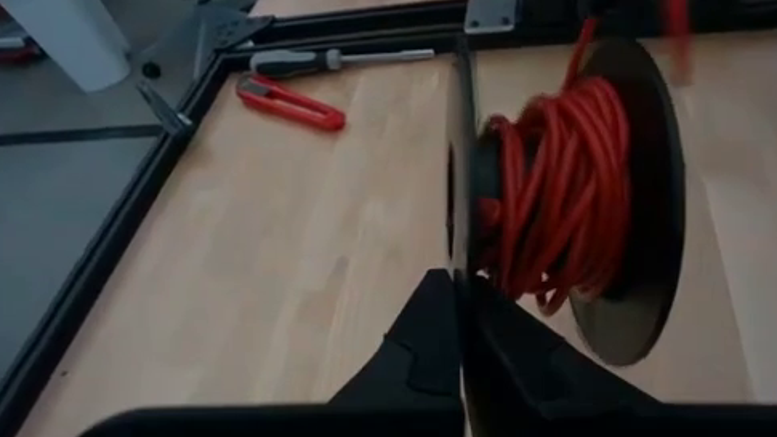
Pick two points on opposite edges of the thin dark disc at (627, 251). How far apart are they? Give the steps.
Real span ~ 6.8 cm
Edge pixels: (623, 365), (637, 44)
Span in the image = sqrt((637 - 623)**2 + (365 - 44)**2) = 321 px
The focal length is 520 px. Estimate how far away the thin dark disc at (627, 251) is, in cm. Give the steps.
Depth = focal length * real span / span in the image = 520 * 6.8 / 321 = 11.0 cm
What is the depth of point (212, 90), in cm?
57.2
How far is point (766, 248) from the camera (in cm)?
33.2
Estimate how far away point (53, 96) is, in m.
2.314
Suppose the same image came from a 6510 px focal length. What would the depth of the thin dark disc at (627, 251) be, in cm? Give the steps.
Depth = focal length * real span / span in the image = 6510 * 6.8 / 321 = 137.9 cm
